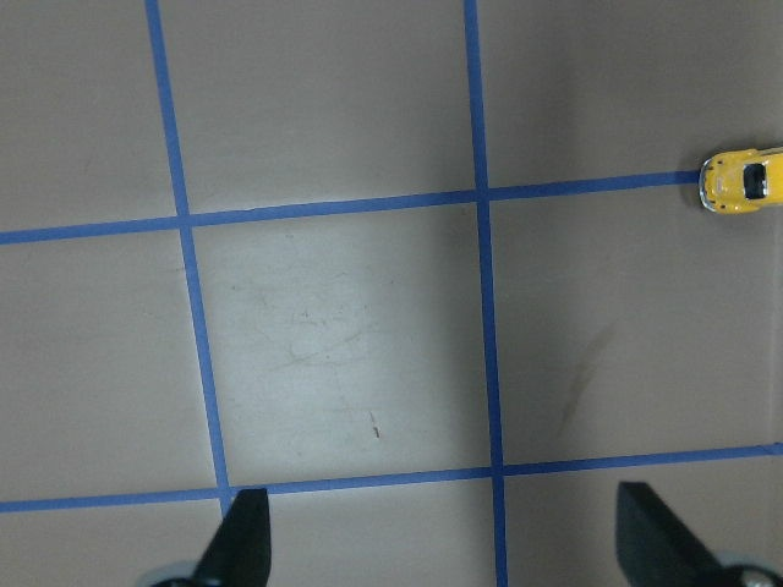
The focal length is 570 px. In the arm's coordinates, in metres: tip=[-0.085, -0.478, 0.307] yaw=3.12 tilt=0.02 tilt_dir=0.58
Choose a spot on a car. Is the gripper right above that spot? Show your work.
Car: at (740, 182)
Going straight down, the gripper lands at: (419, 316)
Offset right in the image: about 0.242 m
Offset up in the image: about 0.102 m
Image right, in the arm's axes = (cos(yaw), sin(yaw)) = (cos(3.12), sin(3.12)) = (-1.000, 0.022)
Image up, in the arm's axes = (-sin(yaw), cos(yaw)) = (-0.022, -1.000)
Move = offset right * image right + offset up * image up = 0.242 * (-1.000, 0.022) + 0.102 * (-0.022, -1.000) = (-0.244, -0.097) m
Target = tip + move = (-0.085, -0.478) + (-0.244, -0.097) = (-0.329, -0.575) m
Length of the move = sqrt((-0.244)^2 + (-0.097)^2) = 0.263 m
Lined up (within 0.02 m)? 0.263 >= 0.02, so no
